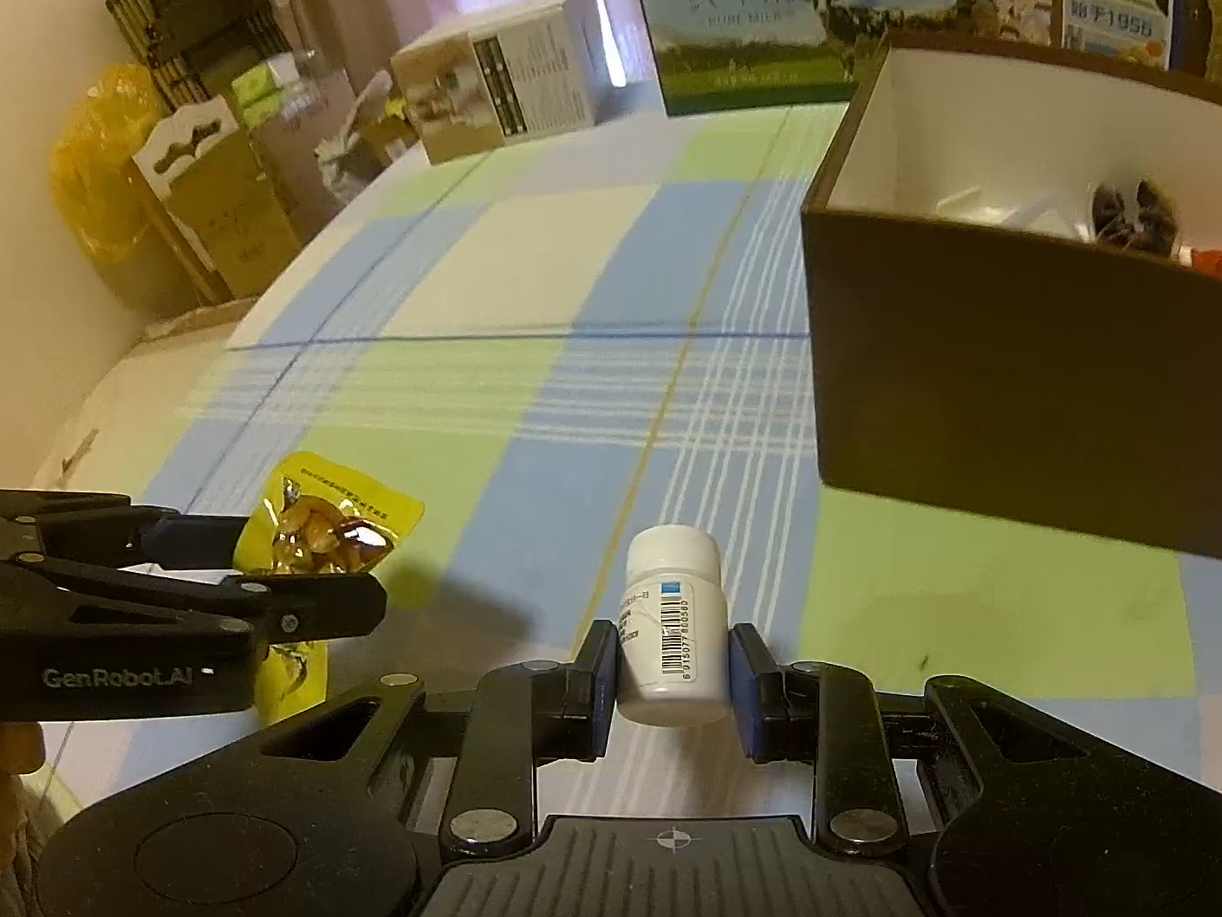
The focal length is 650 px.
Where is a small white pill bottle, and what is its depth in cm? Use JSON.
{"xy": [672, 621], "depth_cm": 13.3}
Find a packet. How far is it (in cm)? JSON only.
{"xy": [325, 519], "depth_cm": 18.8}
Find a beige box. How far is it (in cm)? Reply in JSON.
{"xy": [512, 73], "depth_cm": 50.8}
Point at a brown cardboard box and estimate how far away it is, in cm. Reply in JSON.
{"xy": [994, 370], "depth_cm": 17.5}
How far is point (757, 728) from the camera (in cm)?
9.7
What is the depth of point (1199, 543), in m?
0.187
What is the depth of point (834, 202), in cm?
17.9
